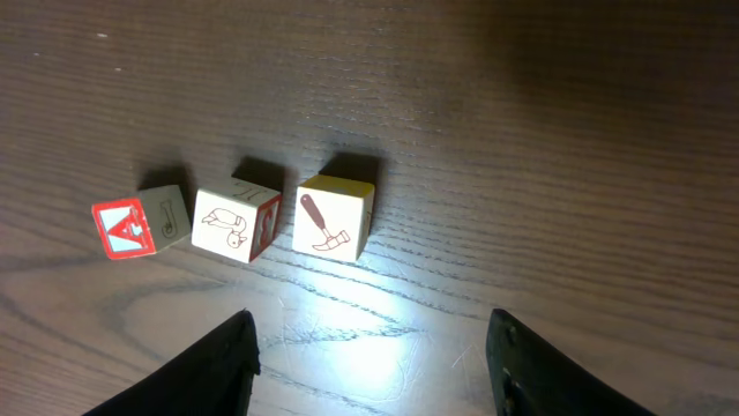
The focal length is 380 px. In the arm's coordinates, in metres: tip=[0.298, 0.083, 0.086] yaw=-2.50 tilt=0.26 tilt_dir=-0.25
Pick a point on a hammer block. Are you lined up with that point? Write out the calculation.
Hammer block: pixel (335, 220)
Going straight down, the gripper lands at: (399, 232)
Error right in the image ≈ -0.025 m
Error up in the image ≈ 0.013 m
Image right, in the arm's axes = (cos(yaw), sin(yaw)) = (cos(-2.50), sin(-2.50)) = (-0.801, -0.598)
Image up, in the arm's axes = (-sin(yaw), cos(yaw)) = (0.598, -0.801)
Move = error right · image right + error up · image up = -0.025 · (-0.801, -0.598) + 0.013 · (0.598, -0.801) = (0.028, 0.005) m
Goal = tip + move = (0.298, 0.083) + (0.028, 0.005) = (0.326, 0.088) m
Distance to move = √(0.028² + 0.005²) = 0.028 m
Lined up (within 0.02 m)? 0.028 ≥ 0.02, so no
